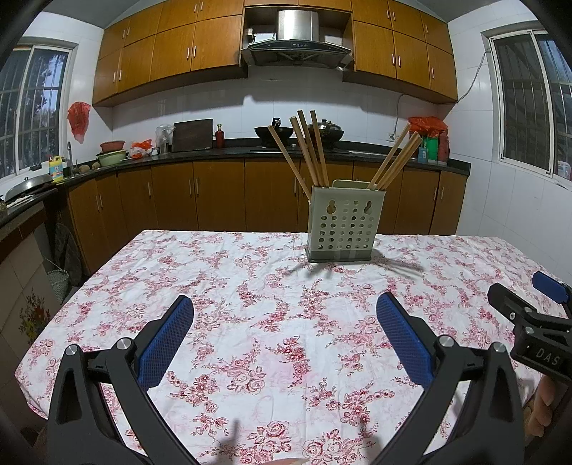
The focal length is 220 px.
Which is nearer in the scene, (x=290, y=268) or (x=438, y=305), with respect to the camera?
(x=438, y=305)

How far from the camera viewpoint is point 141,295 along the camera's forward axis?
0.920ft

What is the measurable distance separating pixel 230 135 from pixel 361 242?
5.959 feet

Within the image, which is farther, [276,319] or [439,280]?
[439,280]

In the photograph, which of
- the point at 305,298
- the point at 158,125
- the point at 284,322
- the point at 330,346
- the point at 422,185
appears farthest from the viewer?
the point at 158,125

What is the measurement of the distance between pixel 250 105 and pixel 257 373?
6.671 ft

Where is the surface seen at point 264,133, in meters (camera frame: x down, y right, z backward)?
(-0.735, -0.159, -1.533)

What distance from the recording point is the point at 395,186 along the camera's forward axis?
4.869 ft

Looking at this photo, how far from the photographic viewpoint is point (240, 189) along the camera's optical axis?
148.1 centimetres

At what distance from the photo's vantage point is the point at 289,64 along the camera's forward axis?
1547 millimetres

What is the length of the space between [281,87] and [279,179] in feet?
3.18

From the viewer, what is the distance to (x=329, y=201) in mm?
357

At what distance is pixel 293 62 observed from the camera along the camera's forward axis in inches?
59.12

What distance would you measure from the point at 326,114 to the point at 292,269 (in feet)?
6.03

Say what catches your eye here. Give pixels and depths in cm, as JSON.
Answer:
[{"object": "floral red-and-white tablecloth", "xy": [250, 286], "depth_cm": 33.1}, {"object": "pale green perforated utensil holder", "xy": [344, 223], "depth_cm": 37.5}]

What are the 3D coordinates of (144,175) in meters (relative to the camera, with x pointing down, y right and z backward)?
(-0.435, -1.080, -1.412)

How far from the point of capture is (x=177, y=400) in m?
0.15

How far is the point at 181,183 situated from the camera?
1.45 m
